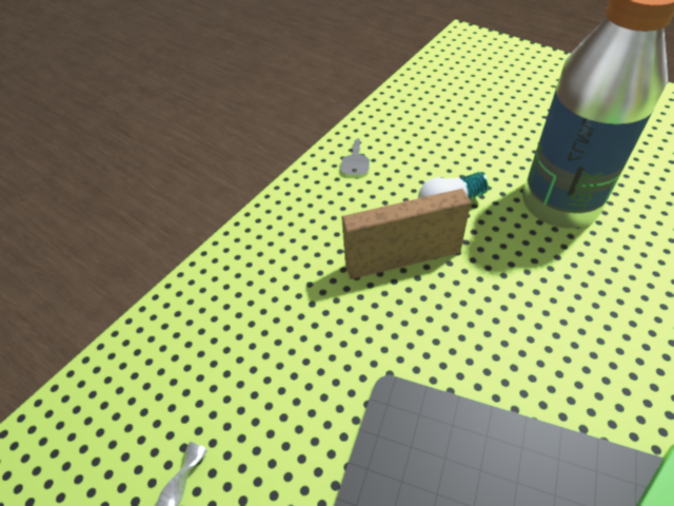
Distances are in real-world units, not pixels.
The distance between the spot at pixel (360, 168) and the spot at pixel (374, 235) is 10.3 centimeters.
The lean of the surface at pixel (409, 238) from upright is 0°.
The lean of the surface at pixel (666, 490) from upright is 90°.
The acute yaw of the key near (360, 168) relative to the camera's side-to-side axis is 84°.
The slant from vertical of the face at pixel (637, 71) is 26°.
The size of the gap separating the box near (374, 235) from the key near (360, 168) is 7.5 centimeters.
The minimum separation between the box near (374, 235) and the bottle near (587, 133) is 6.0 centimeters.
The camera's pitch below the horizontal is 52°.
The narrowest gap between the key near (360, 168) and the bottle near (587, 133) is 11.3 centimeters.
